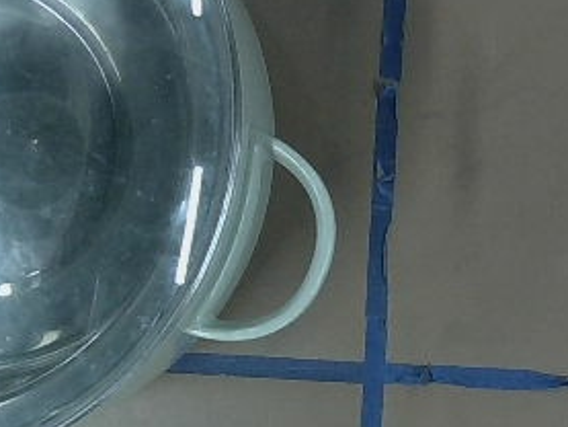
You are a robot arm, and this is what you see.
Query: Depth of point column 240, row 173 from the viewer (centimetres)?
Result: That's 31.2 centimetres.
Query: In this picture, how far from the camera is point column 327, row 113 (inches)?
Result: It's about 17.3 inches away.
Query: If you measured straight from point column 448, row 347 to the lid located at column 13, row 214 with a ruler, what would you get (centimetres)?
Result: About 19.9 centimetres apart.
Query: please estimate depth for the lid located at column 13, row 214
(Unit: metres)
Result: Looks like 0.392 metres.
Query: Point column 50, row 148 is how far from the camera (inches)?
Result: Close to 15.9 inches.
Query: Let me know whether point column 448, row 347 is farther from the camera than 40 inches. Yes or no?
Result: No
